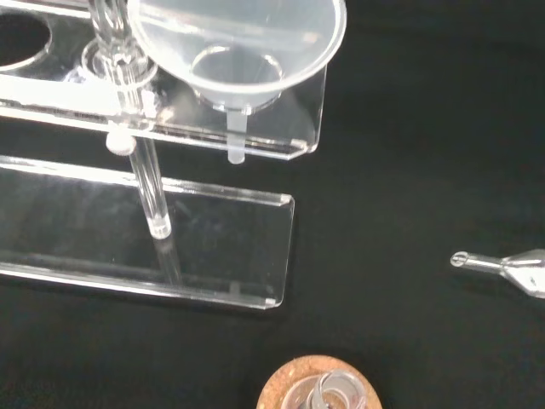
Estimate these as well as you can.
**Question:** Camera-wise, point (514, 346) or point (484, 52), which is closer? Answer in a sentence.
**Answer:** Point (514, 346) is nearer.

**Question:** When you look at this picture and think about how far things are from the camera, which would you say is nearer, point (479, 348) or the funnel at (234, 43)? Answer in a sentence.
**Answer:** It's the funnel at (234, 43).

**Question:** Which is at less depth: point (506, 50) or point (243, 353)? Tell me briefly.
**Answer:** Should be point (243, 353).

**Question:** Tell me how far into the scene point (167, 181) sits, measured from the camera. Report lengths in inches. Tell me briefly.
**Answer:** Somewhere near 16.6 inches.

**Question:** Point (77, 368) is how far from the camera (inches)? Tell me briefly.
**Answer:** Somewhere near 13.5 inches.

**Question:** What distance is there between the funnel at (234, 43) and point (479, 348) (inches)? Answer in a sentence.
**Answer:** They're about 10.6 inches apart.

**Question:** Give the 3D distance separating point (167, 181) and point (514, 346). Report lengths in inches. Tell me briefly.
**Answer:** Looks like 11.3 inches.

